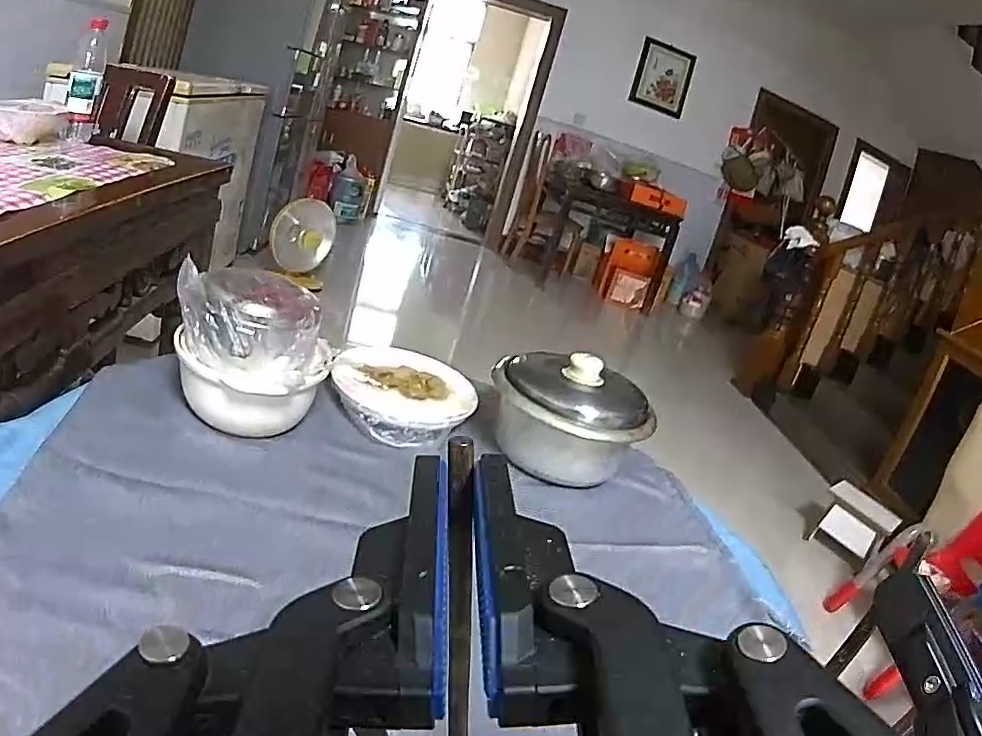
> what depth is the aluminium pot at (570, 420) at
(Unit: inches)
About 27.3 inches.
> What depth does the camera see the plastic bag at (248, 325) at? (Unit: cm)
The camera is 59.9 centimeters from the plastic bag at (248, 325).
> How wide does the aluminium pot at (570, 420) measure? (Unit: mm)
I'd estimate 200 millimeters.
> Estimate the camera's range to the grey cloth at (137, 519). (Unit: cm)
Roughly 46.8 centimeters from the viewpoint.
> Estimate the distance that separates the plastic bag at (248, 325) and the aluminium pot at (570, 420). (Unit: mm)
About 372 millimeters apart.
